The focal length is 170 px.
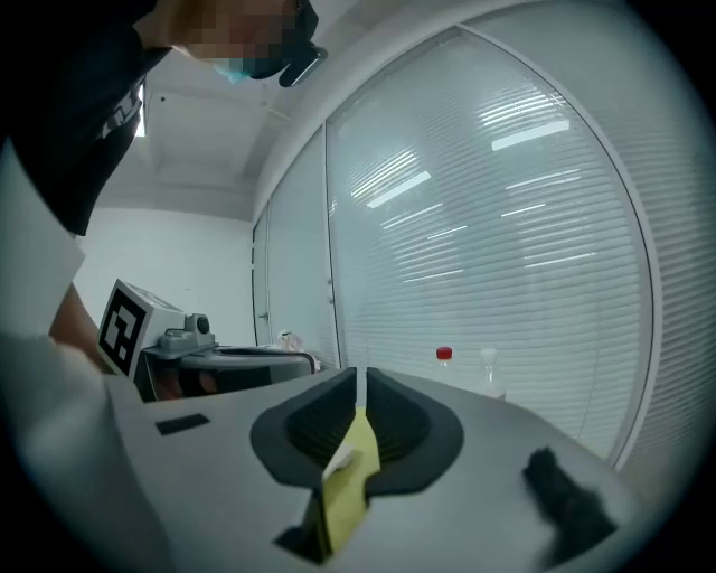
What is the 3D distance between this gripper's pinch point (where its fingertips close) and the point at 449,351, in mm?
295

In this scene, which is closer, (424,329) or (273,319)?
(424,329)

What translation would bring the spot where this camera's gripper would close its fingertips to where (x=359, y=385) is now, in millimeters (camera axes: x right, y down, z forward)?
(7, 428, 631)

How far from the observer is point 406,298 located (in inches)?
22.79

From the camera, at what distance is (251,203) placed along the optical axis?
94.03 inches

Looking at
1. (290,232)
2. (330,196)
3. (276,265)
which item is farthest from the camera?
(276,265)

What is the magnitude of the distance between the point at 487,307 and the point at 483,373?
214 millimetres

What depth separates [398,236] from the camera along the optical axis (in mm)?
595

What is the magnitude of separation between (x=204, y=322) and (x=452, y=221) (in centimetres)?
59.3

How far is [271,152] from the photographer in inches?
76.10

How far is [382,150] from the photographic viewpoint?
24.87 inches

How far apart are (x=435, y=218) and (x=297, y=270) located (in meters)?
0.937

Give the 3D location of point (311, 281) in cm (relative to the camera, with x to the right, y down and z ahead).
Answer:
(-28.8, -2.1, 99.1)

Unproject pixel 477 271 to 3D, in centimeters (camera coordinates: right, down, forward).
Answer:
(32.7, -3.8, 41.5)

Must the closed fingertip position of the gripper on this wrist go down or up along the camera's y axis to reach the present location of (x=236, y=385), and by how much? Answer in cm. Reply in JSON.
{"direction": "down", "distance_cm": 2.0}

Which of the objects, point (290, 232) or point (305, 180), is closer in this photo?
point (305, 180)

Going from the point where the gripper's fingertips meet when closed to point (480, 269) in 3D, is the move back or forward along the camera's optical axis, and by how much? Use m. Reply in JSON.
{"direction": "forward", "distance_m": 0.303}

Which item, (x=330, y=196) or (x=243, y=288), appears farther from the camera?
(x=243, y=288)

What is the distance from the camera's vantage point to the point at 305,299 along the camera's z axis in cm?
103.6

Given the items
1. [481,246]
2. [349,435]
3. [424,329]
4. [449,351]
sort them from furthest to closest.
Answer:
[424,329] → [481,246] → [349,435] → [449,351]

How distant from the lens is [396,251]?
1.981 feet

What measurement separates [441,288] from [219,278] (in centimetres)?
268.2

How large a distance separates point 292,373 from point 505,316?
1.637ft

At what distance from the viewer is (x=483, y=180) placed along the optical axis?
37.6 centimetres

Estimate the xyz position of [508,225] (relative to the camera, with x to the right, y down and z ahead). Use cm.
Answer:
(39.2, -15.7, 34.7)

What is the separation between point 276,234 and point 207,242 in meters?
1.498

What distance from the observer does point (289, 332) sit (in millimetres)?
906
